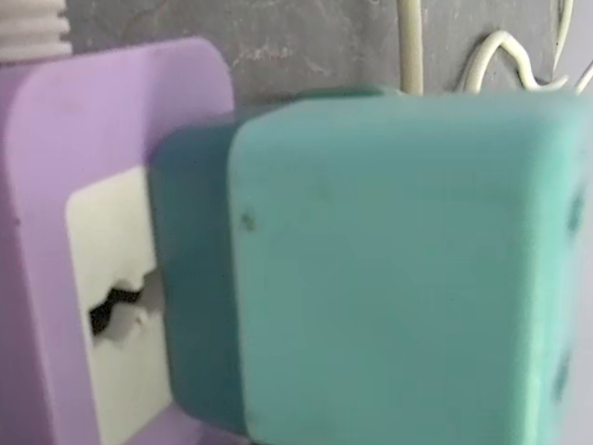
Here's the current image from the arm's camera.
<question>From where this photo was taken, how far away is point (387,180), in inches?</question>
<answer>2.8 inches</answer>
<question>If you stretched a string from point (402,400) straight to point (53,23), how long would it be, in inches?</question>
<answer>2.5 inches</answer>
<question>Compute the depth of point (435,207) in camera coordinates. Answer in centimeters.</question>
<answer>6.9 centimeters</answer>
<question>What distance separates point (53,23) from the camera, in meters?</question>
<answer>0.085 meters</answer>
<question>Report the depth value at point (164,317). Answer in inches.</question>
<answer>3.4 inches</answer>
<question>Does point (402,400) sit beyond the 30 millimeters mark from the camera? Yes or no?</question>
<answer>yes</answer>
